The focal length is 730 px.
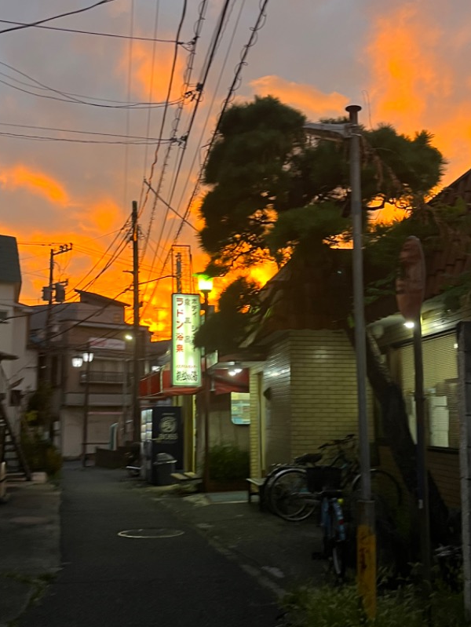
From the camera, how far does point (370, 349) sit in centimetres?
1027

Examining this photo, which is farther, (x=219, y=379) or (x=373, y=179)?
(x=219, y=379)

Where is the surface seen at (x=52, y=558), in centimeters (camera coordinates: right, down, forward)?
(-246, 328, 984)

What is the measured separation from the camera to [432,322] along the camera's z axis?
440 inches

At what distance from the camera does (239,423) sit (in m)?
20.3

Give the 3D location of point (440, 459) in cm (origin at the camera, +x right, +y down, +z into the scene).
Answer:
(299, 213, 1079)

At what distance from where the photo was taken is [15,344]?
40.9m

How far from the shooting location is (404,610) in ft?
19.3

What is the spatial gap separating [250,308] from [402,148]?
11.0 ft

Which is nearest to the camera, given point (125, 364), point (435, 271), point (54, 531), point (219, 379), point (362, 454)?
point (362, 454)

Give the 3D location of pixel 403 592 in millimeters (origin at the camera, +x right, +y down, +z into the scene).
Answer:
(1521, 2536, 6745)

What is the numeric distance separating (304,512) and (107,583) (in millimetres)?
5556

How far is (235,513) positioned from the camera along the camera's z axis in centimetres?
1419

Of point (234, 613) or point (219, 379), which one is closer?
point (234, 613)

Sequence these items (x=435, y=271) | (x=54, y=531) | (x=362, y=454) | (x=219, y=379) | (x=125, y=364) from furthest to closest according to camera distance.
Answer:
1. (x=125, y=364)
2. (x=219, y=379)
3. (x=54, y=531)
4. (x=435, y=271)
5. (x=362, y=454)

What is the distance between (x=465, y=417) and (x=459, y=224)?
3.22m

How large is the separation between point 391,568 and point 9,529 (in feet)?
25.1

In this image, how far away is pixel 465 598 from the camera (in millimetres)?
5632

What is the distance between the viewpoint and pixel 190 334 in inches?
794

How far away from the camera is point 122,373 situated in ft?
180

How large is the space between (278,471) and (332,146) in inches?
232

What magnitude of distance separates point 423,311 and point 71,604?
662cm

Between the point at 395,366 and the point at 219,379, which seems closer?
the point at 395,366
